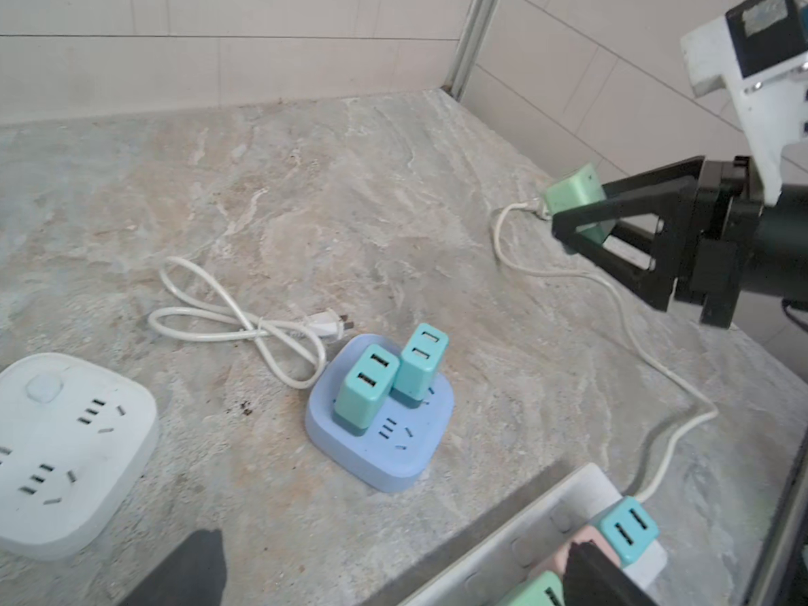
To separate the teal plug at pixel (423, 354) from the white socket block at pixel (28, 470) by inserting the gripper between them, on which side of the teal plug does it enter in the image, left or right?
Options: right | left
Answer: left
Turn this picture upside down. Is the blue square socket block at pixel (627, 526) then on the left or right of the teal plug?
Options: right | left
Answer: left
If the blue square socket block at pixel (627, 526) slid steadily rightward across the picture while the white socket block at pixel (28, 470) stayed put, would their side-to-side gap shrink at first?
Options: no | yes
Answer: no
